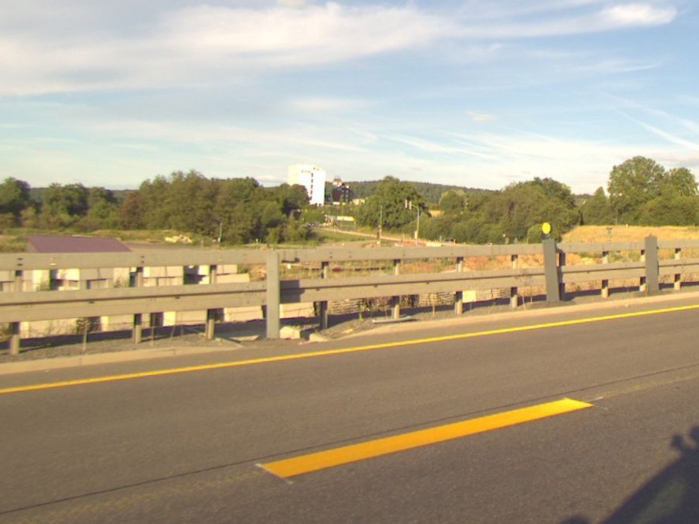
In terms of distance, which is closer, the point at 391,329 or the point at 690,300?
the point at 391,329

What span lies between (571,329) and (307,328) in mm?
3751

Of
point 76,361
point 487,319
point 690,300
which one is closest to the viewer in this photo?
point 76,361

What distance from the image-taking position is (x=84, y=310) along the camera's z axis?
361 inches

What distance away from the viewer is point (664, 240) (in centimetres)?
1571

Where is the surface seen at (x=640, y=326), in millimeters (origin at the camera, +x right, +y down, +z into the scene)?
(4267, 923, 10784)

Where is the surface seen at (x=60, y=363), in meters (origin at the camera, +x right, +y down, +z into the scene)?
(-2.96, 1.00, 8.52)

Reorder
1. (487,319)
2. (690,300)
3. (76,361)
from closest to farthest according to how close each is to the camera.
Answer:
(76,361), (487,319), (690,300)

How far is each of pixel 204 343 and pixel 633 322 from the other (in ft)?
20.4

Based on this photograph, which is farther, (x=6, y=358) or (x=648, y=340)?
(x=648, y=340)

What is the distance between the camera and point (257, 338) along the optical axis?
11.5 metres

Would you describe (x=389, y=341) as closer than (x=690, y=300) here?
Yes

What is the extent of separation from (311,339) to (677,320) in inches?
221

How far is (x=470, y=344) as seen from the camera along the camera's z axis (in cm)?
944

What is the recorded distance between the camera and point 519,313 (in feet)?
40.3

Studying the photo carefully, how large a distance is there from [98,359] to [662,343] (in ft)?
21.7

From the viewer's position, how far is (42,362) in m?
8.46

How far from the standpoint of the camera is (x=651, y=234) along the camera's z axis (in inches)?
590

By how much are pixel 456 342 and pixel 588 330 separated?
7.46ft

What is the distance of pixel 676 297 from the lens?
14.7 m

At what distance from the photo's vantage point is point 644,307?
13054 millimetres

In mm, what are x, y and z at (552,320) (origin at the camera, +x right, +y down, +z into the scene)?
(3184, 885, 11653)

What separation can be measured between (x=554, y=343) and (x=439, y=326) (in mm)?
2254
